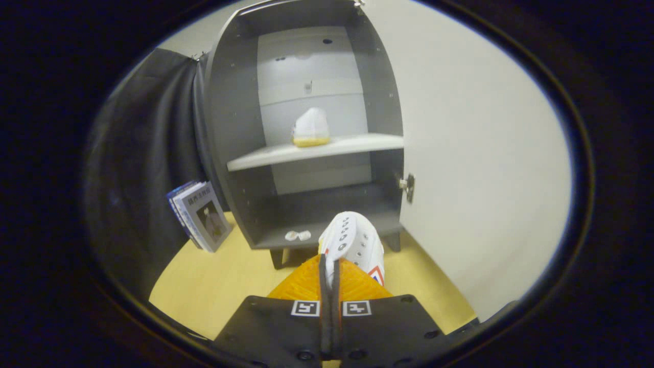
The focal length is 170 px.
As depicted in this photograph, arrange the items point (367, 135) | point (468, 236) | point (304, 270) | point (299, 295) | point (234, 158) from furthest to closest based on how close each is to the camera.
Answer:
1. point (367, 135)
2. point (234, 158)
3. point (468, 236)
4. point (304, 270)
5. point (299, 295)

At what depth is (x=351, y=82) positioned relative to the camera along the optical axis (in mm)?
440

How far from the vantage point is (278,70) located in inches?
15.79

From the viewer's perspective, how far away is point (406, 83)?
214mm

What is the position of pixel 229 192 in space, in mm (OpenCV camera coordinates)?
(-187, 4, 265)

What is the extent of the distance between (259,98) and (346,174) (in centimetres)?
43.2

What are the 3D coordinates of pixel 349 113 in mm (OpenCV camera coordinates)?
(57, -287, 490)

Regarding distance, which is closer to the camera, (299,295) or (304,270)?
(299,295)

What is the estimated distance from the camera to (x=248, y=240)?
314 millimetres

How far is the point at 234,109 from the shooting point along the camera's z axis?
28.5 centimetres

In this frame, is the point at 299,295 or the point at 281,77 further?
the point at 281,77

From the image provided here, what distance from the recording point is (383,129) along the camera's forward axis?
391mm

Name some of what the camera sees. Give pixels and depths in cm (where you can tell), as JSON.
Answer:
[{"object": "white shoe", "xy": [352, 243]}, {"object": "cabinet", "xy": [230, 128], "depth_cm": 27.2}]

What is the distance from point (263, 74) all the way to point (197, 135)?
1.635ft

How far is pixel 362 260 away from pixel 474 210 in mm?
155

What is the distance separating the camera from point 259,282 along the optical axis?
0.356 meters

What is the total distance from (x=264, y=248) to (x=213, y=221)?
1.106 ft

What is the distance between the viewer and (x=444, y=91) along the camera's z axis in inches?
5.63
